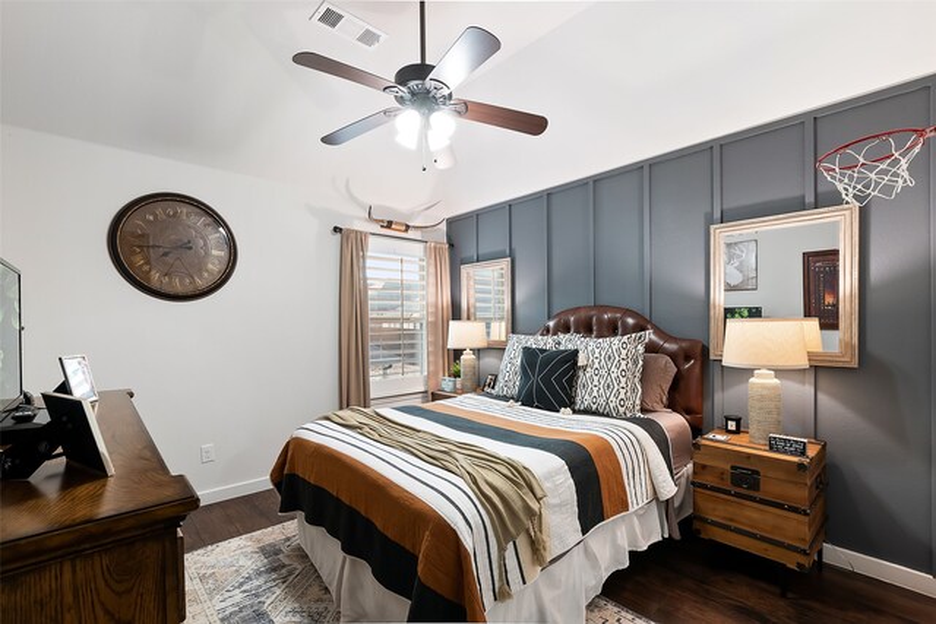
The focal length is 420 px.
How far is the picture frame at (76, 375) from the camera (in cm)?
193.1
